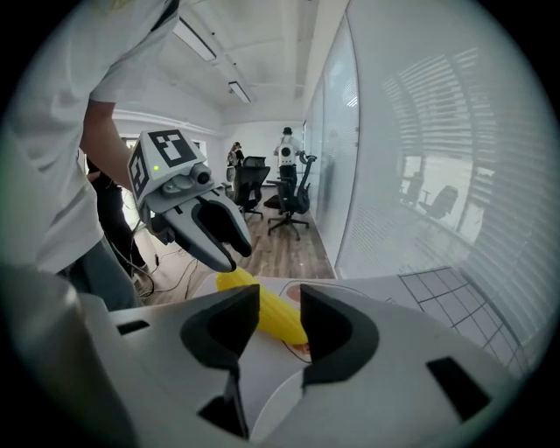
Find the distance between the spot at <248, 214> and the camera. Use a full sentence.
The spot at <248, 214> appears at a camera distance of 229.0cm.

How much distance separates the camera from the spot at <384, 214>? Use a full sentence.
The z-distance from the camera to the spot at <384, 214> is 53.0cm.

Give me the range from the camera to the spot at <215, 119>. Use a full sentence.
The camera sees the spot at <215, 119> at a depth of 300.9cm.

